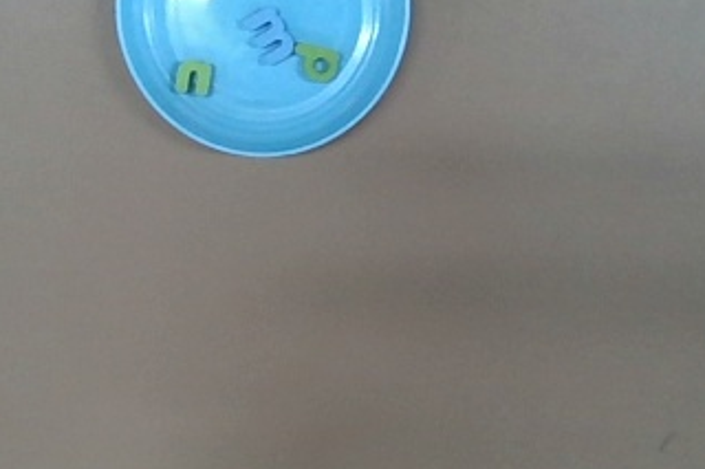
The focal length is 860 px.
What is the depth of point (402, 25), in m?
0.586
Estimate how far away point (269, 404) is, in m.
0.666
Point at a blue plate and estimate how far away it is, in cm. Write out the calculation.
Location: (263, 7)
Edges: (117, 6), (408, 6)
Apparent size = 408 - 117 = 291 px
Actual size ~ 19.8 cm
Depth = focal length * actual size / apparent size = 860 * 19.8 / 291 = 58.5 cm
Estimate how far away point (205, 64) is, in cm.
60.2
